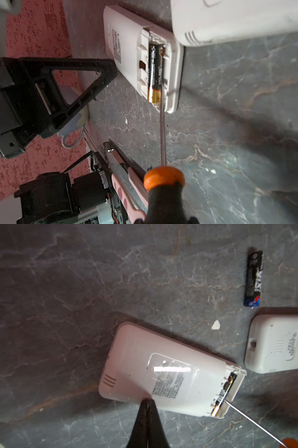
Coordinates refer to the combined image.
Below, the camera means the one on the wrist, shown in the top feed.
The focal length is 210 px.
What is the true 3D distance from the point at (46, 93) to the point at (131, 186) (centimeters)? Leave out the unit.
15.5
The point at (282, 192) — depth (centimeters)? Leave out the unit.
8.7
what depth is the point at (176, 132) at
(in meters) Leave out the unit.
0.161
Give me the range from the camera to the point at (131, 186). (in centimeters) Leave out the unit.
27.8
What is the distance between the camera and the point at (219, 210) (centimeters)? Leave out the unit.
12.9
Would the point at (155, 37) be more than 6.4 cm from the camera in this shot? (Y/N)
Y
